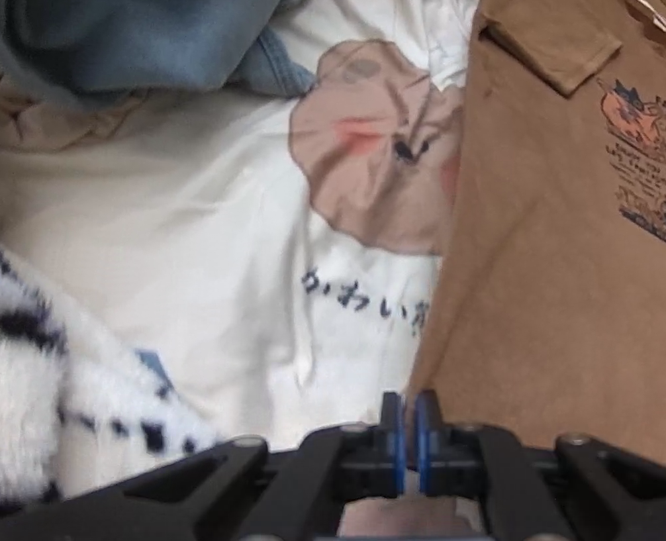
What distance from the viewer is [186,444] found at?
218 millimetres

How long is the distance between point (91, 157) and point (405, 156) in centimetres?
22.0

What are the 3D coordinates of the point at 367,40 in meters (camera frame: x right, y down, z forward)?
(0.025, -0.198, 0.385)

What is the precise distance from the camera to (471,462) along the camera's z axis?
9.0cm

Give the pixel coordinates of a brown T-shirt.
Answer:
[621,299]

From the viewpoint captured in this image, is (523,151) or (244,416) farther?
(523,151)

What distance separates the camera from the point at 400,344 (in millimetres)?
307

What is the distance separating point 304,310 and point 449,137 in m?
0.18

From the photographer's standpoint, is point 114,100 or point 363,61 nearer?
point 114,100

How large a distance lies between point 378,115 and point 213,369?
0.22 m

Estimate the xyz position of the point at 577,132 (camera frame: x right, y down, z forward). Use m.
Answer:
(0.215, -0.126, 0.384)

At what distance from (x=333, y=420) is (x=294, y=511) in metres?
0.22

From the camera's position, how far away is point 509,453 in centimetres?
8.5

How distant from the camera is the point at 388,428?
109 mm

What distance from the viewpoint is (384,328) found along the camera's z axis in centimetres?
30.9

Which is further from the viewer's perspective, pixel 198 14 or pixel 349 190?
pixel 349 190

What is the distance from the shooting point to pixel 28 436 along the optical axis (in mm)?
162

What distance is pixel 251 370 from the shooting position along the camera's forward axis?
0.899 feet
